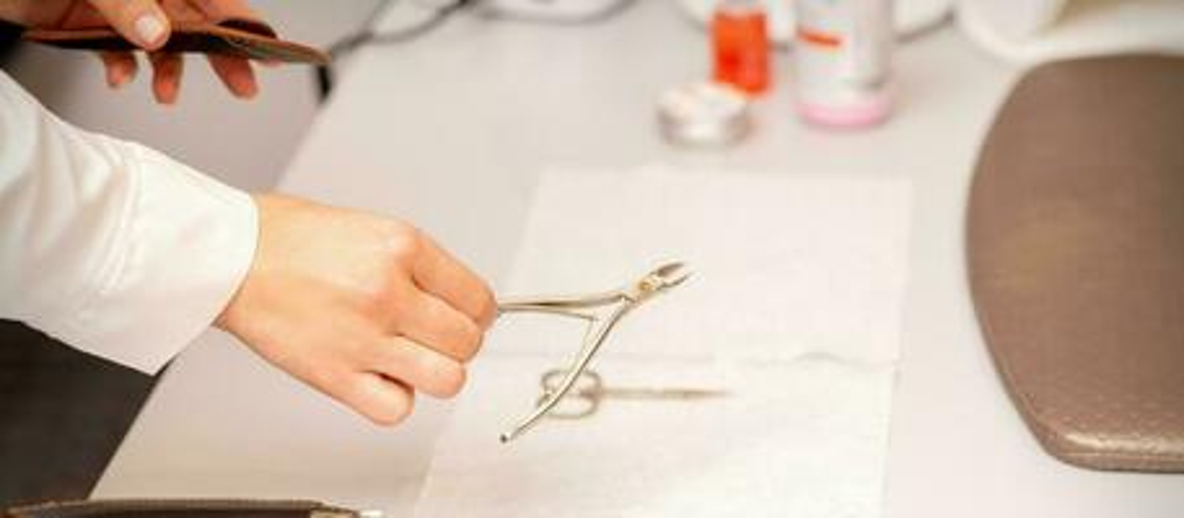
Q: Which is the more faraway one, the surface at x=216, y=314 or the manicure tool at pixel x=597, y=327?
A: the manicure tool at pixel x=597, y=327
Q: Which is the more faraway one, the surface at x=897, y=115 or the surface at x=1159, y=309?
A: the surface at x=897, y=115
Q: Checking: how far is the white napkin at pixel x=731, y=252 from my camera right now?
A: 1200 mm
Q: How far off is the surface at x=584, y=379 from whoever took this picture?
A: 1118 mm
